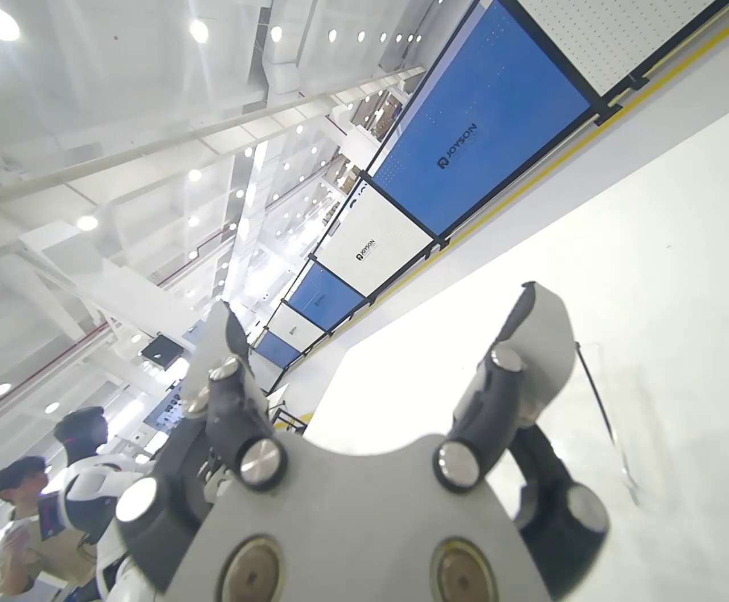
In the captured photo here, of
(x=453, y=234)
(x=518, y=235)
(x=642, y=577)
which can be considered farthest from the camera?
(x=453, y=234)

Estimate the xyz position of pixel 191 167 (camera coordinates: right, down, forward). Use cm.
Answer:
(-273.2, -184.4, 389.9)

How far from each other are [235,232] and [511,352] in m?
6.799

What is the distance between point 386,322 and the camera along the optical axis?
2.576 metres

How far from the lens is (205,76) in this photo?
3605mm

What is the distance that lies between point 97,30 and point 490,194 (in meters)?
4.125

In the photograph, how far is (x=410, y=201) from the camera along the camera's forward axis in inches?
96.71

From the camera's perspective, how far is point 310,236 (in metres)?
6.307

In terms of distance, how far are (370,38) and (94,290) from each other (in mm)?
7005

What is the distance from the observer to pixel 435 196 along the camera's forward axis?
2355 millimetres

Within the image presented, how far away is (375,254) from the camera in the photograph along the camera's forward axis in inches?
117.82

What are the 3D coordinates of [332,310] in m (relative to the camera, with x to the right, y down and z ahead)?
(-0.544, 0.353, 3.904)

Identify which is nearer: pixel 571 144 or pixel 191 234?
pixel 571 144

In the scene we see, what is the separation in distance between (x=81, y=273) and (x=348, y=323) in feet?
12.953

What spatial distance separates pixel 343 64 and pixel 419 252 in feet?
16.981

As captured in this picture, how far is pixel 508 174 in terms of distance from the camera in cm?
205.3

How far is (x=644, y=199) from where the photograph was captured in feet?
0.944

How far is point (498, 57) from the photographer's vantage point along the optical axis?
165.7 cm

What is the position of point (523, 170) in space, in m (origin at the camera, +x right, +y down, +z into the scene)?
(1.196, -0.910, 2.004)

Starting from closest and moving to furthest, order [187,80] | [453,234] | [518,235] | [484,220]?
[518,235] → [484,220] → [453,234] → [187,80]

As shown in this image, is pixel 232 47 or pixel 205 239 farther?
pixel 205 239

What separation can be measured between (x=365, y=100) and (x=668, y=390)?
736.2cm

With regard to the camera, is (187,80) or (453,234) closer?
(453,234)
